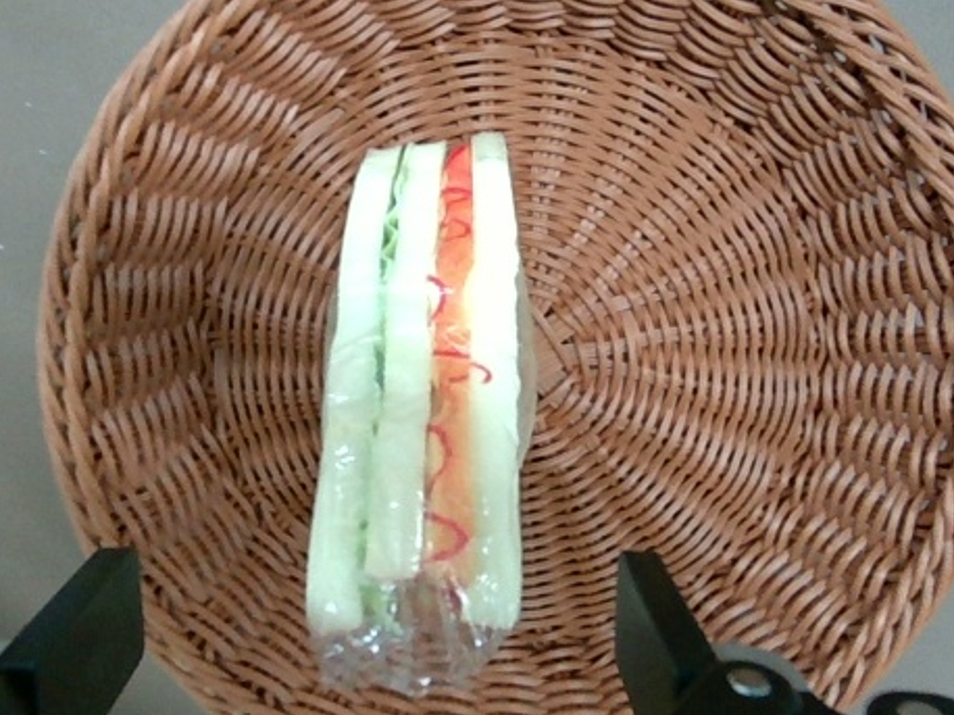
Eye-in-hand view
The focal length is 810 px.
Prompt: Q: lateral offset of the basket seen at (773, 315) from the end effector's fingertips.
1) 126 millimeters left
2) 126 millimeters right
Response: 2) 126 millimeters right

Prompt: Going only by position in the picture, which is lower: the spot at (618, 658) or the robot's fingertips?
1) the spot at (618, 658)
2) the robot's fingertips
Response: 1) the spot at (618, 658)

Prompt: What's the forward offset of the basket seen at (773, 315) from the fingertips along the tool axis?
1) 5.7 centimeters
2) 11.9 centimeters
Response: 2) 11.9 centimeters

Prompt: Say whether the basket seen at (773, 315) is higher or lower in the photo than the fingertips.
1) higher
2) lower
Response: 1) higher

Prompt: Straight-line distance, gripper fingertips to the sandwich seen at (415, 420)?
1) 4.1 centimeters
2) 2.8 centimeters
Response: 1) 4.1 centimeters

